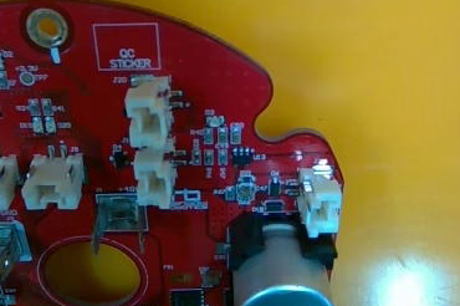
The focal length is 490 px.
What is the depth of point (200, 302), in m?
0.10
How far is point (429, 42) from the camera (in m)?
0.09
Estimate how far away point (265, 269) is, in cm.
8.2
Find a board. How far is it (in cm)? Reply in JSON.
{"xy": [25, 81], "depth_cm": 8.1}
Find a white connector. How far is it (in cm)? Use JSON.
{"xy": [318, 205], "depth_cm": 8.2}
